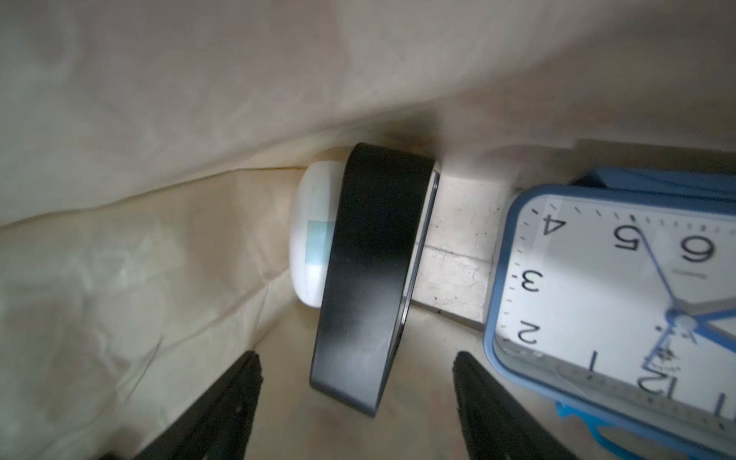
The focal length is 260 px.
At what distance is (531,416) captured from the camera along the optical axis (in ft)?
0.211

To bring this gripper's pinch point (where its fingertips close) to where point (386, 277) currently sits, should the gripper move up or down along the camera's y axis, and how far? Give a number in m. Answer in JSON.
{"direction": "up", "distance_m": 0.026}

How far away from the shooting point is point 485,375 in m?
0.078

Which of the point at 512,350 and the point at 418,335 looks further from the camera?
the point at 418,335

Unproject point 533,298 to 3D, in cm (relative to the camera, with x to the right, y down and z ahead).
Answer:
(8.9, 3.6, 13.1)

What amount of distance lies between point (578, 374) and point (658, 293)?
0.160 ft

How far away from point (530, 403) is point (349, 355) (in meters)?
0.161

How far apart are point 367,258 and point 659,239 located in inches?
4.95

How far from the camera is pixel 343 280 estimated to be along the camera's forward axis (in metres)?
0.132

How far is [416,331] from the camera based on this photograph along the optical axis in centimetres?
23.4

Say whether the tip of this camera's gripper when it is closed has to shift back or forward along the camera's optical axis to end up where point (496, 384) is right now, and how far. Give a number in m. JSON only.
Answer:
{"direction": "back", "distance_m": 0.021}

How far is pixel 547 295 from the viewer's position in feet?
0.423

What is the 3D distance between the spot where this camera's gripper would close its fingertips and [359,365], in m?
0.043

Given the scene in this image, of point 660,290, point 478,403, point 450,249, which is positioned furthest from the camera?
point 450,249

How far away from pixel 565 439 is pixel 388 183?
0.222 meters

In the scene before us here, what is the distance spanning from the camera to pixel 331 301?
13.5 cm

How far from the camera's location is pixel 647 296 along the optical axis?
114 millimetres

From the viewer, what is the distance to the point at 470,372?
8.3 cm

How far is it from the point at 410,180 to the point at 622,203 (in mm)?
94

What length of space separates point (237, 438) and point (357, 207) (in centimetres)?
9.1

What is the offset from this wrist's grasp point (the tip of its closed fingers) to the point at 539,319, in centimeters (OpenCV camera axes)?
(9.2, -0.5, 3.6)

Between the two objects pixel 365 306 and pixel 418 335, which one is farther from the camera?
pixel 418 335

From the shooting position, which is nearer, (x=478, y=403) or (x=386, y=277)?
(x=478, y=403)

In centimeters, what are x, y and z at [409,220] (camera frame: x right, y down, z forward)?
(2.3, -0.1, 11.6)

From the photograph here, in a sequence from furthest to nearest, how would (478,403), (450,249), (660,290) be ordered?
(450,249)
(660,290)
(478,403)

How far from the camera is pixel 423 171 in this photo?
11.5 centimetres

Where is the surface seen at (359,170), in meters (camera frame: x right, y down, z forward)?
(0.001, -0.024, 0.123)
